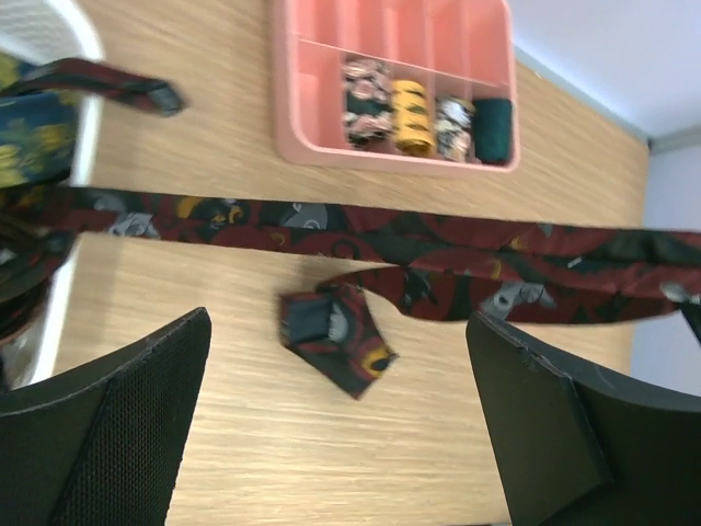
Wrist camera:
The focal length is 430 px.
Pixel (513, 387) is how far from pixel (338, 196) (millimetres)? approximately 427 millimetres
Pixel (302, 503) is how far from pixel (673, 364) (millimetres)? approximately 705 millimetres
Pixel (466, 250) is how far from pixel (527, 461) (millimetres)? approximately 136 millimetres
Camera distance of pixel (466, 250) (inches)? approximately 8.9 inches
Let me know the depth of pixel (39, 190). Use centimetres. approximately 32.0 centimetres
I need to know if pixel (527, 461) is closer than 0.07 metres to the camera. no
